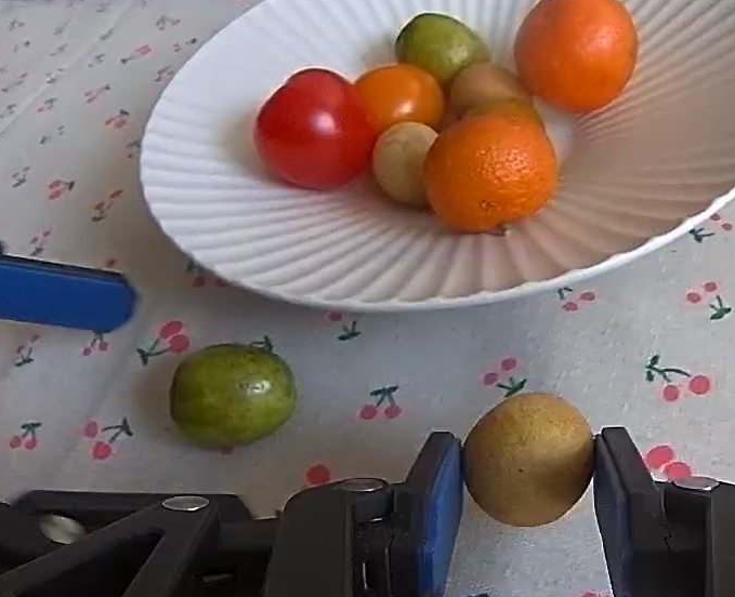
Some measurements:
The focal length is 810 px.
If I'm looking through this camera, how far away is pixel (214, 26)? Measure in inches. Approximately 16.3 inches.
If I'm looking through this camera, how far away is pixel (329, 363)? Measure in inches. Approximately 9.2 inches.
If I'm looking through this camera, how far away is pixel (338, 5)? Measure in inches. Approximately 12.7 inches.
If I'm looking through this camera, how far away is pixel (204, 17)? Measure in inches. Approximately 16.6 inches.
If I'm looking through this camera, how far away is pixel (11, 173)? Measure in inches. Approximately 14.4 inches.
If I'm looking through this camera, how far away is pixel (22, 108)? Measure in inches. Approximately 16.3 inches.
